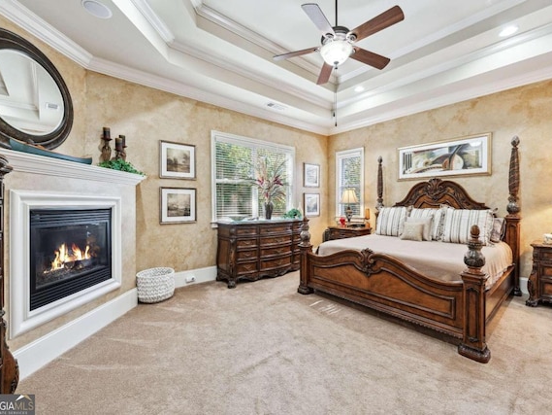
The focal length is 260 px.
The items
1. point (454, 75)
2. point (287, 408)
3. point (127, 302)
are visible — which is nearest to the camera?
point (287, 408)

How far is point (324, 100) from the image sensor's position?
196 inches

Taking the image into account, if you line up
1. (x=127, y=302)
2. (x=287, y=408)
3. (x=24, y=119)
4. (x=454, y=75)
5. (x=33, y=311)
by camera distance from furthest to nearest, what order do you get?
(x=454, y=75)
(x=127, y=302)
(x=24, y=119)
(x=33, y=311)
(x=287, y=408)

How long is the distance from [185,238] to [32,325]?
2039mm

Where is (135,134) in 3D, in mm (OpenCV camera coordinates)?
(-1861, -965, 3503)

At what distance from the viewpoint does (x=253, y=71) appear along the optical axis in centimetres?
392

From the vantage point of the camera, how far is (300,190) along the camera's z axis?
5.48m

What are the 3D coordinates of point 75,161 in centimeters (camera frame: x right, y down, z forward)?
(-187, -42, 247)

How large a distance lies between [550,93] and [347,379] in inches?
167

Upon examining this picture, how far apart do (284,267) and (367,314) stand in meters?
1.80

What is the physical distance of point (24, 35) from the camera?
250cm

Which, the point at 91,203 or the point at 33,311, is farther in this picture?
the point at 91,203

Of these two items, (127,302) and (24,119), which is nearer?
(24,119)

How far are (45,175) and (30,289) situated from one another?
2.96ft

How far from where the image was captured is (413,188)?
442 cm

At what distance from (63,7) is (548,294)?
5.78 m

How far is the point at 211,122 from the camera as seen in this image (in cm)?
422

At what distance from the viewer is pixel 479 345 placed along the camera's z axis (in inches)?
79.2

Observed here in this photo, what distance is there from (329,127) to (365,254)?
12.2 ft

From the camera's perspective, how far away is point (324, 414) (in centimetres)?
153

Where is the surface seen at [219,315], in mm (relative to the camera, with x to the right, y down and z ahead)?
(-621, 1195, 2904)

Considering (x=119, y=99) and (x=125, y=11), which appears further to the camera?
(x=119, y=99)

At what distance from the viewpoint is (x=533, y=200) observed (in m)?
3.38
